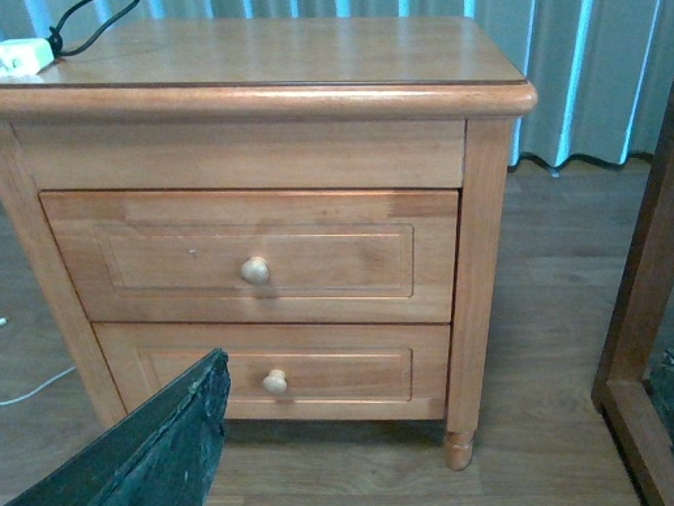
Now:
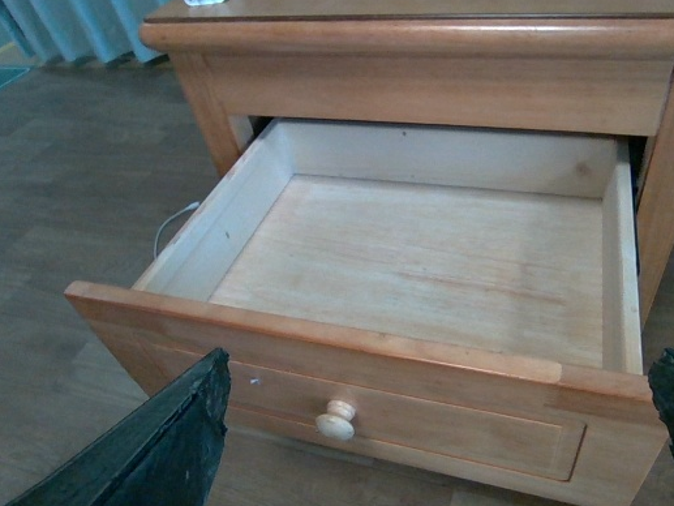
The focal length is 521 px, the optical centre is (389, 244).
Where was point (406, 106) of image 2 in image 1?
[235, 171]
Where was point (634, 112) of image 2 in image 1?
[440, 167]
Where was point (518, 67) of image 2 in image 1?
[336, 129]
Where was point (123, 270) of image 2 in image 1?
out of view
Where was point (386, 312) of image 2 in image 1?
hidden
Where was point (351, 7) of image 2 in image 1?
[175, 78]
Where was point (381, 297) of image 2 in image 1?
hidden
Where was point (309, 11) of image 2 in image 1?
[132, 80]
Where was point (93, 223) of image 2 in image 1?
out of view
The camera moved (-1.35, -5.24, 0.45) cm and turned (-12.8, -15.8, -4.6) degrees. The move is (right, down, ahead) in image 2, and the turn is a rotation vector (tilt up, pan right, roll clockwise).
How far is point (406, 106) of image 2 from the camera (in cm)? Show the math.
Same point in image 1: (235, 171)
Lens distortion: small
Corrected for the turn = (235, 171) rotated by (12.8, 15.8, 4.6) degrees = (390, 45)
Disparity in y = 45 − 106 = -61 px
Pixels from centre = 45 − 244 = -199 px
Depth = (focal length × move down − pixels from centre × move ahead) / disparity = (521 × (-5.24) − (-199) × 0.45) / (-61) = (-2730.04 − (-89.55)) / (-61) = -2640.49 / (-61) = 43.3 cm
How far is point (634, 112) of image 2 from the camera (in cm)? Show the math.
Same point in image 1: (440, 167)
Lens distortion: small
Corrected for the turn = (440, 167) rotated by (12.8, 15.8, 4.6) degrees = (614, 42)
Disparity in y = 42 − 112 = -70 px
Pixels from centre = 42 − 244 = -202 px
Depth = (focal length × move down − pixels from centre × move ahead) / disparity = (521 × (-5.24) − (-202) × 0.45) / (-70) = (-2730.04 − (-90.9)) / (-70) = -2639.14 / (-70) = 37.7 cm
